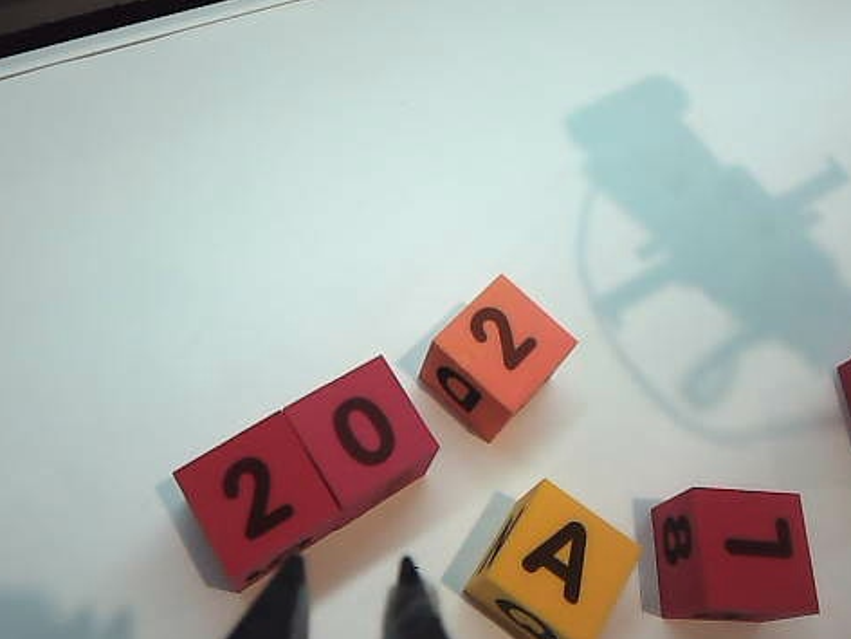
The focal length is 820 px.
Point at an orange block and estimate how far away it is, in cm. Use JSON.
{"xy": [500, 351], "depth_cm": 38.2}
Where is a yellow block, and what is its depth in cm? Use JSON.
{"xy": [554, 564], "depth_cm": 34.2}
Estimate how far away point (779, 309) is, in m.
0.474
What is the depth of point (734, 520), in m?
0.361
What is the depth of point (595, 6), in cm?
56.5
